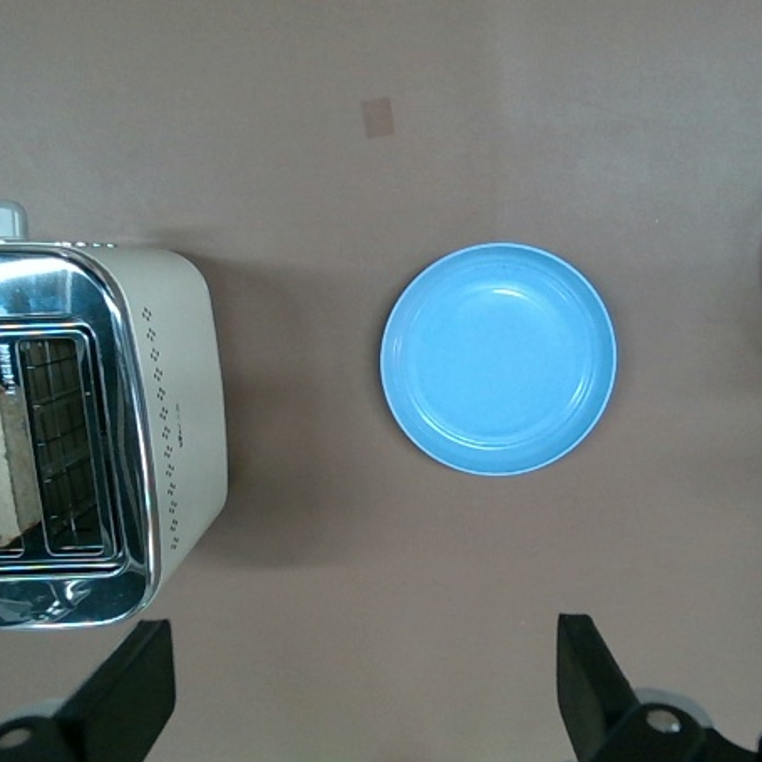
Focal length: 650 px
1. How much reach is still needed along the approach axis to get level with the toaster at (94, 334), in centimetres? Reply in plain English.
Along the tool axis, the toaster at (94, 334) sits beyond the tool tip by 22.9 centimetres.
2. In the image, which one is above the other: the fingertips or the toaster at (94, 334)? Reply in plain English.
In the image, the toaster at (94, 334) is above the fingertips.
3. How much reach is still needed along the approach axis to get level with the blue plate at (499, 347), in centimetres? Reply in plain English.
Along the tool axis, the blue plate at (499, 347) sits beyond the tool tip by 40.5 centimetres.
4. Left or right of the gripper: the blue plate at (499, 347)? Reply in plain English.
For alignment with the blue plate at (499, 347), the direction of travel is right.
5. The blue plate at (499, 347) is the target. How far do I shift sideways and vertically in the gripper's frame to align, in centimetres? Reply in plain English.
The alignment correction needed for the blue plate at (499, 347) in the gripper frame is 8.6 centimetres to the right and 5.8 centimetres up.
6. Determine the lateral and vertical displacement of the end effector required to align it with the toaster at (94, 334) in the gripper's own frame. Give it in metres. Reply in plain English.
The alignment correction needed for the toaster at (94, 334) in the gripper frame is 0.179 metres to the left and 0.072 metres up.
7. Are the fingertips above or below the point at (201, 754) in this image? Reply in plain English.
The fingertips appear above the point at (201, 754) in the image.
